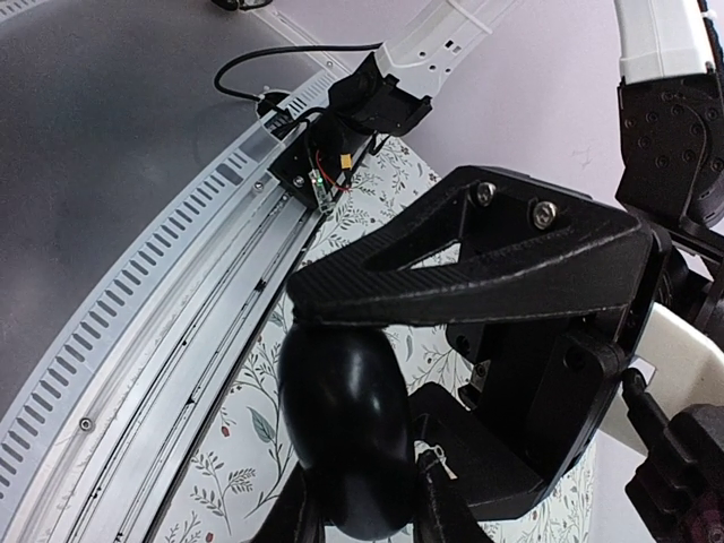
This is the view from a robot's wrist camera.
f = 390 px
Next: depth of the surface at (x=238, y=39) minus depth of the surface at (x=334, y=434). In cm, please. No need to be exact. Don't use digits. Answer: Thirty-nine centimetres.
Compare the depth of the surface at (x=394, y=318) and the surface at (x=224, y=115). Which is farther? Answer: The surface at (x=224, y=115).
Compare the depth of the surface at (x=621, y=347) and the surface at (x=174, y=134). Which is farther? Answer: The surface at (x=174, y=134).
Say the depth of the surface at (x=433, y=432). In cm, please. No need to be exact. Don't use digits. Answer: Thirteen centimetres.
